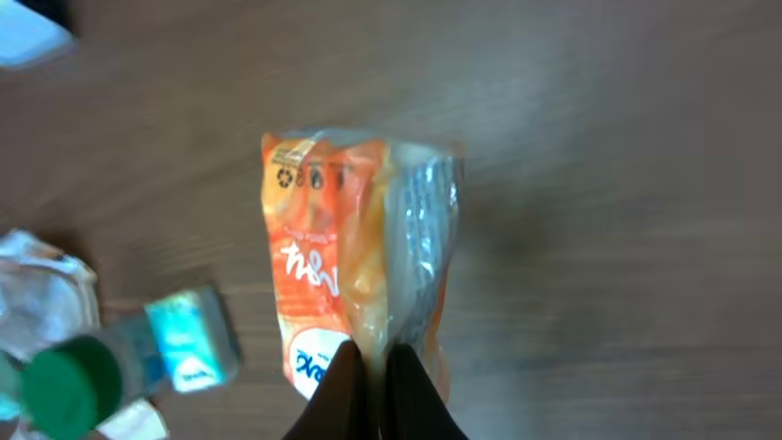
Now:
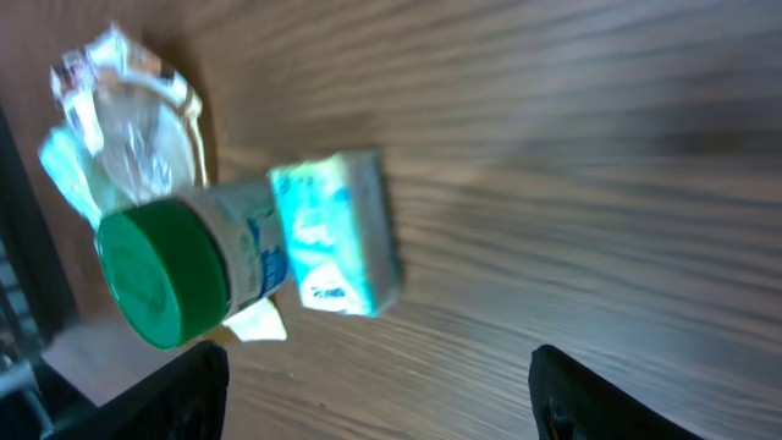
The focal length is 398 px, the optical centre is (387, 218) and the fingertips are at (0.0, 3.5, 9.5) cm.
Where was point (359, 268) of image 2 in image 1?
[210, 353]
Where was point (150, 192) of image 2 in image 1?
[43, 341]
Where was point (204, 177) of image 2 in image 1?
[92, 322]
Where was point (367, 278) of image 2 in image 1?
[216, 358]
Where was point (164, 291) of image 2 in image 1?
[78, 402]
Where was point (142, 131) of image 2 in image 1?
[38, 299]
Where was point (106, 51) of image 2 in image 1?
[9, 248]
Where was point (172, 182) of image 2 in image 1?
[64, 331]
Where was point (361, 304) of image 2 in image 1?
[216, 377]
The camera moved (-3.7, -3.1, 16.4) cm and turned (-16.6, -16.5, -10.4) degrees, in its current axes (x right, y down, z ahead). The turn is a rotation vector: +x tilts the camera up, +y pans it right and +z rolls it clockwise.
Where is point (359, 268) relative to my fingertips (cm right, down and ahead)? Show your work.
Same point in image 1: (210, 353)
Lens distortion: small
With the camera's turn undone = (210, 353) rotated by (16.6, 16.5, 10.4) degrees = (331, 207)
Parallax in y = 207 - 268 = -61 px
Pixels from centre = 207 - 218 = -11 px
Depth = (focal length * move down - pixels from centre * move ahead) / parallax = (398 * (-3.1) - (-11) * 16.4) / (-61) = (-1233.8 - (-180.4)) / (-61) = -1053.4 / (-61) = 17.3 cm
Right of the camera = (x - centre x) * depth / focal length = (359 - 387) * 17.3 / 398 = -1.2 cm
Down from the camera = (y - centre y) * depth / focal length = (268 - 218) * 17.3 / 398 = 2.2 cm
Offset = (right, down, depth) - fingertips = (-1.2, 2.2, 17.3) - (0.0, 3.5, 9.5) = (-1.2, -1.3, 7.8) cm
Between the fingers? no
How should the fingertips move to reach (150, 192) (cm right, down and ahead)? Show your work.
Same point in image 1: (43, 341)
Lens distortion: small
With the camera's turn undone = (43, 341) rotated by (16.6, 16.5, 10.4) degrees = (208, 169)
Parallax in x = 208 - 150 = 58 px
Pixels from centre = 208 - 387 = -179 px
Depth = (focal length * move right - pixels from centre * move ahead) / parallax = (398 * (-3.7) - (-179) * 16.4) / 58 = (-1472.6 - (-2935.6)) / 58 = 1463 / 58 = 25.2 cm
Right of the camera = (x - centre x) * depth / focal length = (150 - 387) * 25.2 / 398 = -15.0 cm
Down from the camera = (y - centre y) * depth / focal length = (192 - 218) * 25.2 / 398 = -1.6 cm
Offset = (right, down, depth) - fingertips = (-15.0, -1.6, 25.2) - (0.0, 3.5, 9.5) = (-15.0, -5.1, 15.7) cm
Between the fingers? no
